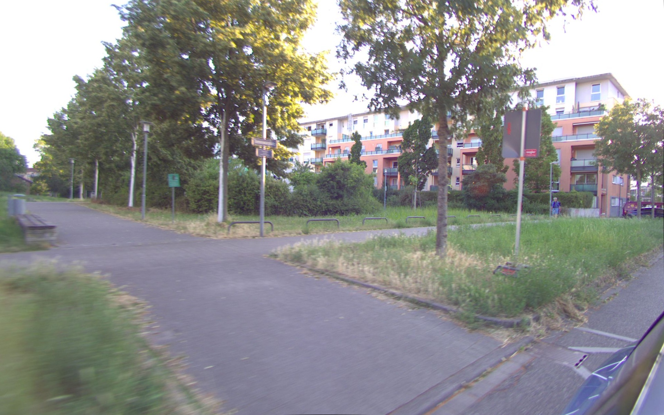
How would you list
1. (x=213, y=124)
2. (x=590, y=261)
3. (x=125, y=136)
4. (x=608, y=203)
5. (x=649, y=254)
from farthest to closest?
(x=608, y=203), (x=125, y=136), (x=213, y=124), (x=649, y=254), (x=590, y=261)

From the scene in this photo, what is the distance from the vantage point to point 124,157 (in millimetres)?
23205

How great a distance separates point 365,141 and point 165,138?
50.2 metres

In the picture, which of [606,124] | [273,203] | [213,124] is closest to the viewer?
[213,124]

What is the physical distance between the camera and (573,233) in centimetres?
1096

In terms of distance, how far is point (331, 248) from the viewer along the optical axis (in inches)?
308

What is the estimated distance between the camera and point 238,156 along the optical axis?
569 inches

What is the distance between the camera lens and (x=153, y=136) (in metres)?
12.8

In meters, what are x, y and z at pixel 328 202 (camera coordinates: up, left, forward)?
(0.03, -0.03, 20.61)

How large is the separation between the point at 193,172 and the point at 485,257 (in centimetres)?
1919

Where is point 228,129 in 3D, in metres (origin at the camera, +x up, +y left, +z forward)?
(2.84, 3.93, 13.62)

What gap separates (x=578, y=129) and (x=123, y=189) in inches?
1976

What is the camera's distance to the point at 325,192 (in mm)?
20914

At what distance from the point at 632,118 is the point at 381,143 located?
37.9m

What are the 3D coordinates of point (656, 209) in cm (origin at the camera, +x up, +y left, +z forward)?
(-43, -2730, 2853)

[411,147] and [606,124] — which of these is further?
[411,147]

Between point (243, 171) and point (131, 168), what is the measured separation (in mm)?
6914

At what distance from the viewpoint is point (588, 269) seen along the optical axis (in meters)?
6.14

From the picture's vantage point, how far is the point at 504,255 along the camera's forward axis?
7845mm

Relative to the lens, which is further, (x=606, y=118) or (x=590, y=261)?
(x=606, y=118)

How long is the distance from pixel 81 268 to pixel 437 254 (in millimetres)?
6526

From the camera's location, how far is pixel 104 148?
2132cm

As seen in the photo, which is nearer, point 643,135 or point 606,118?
point 643,135
